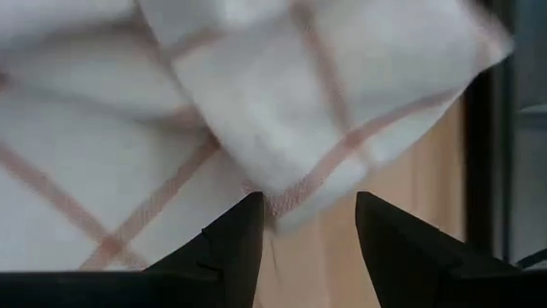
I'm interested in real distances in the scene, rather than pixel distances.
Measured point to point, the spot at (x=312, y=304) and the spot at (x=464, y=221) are 112 millimeters apart.
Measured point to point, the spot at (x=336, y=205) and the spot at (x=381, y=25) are 89 millimeters apart.
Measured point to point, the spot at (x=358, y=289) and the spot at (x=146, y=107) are 148 millimeters apart.
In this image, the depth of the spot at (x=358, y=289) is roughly 179 millimeters.
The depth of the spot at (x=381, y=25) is 121 millimeters.
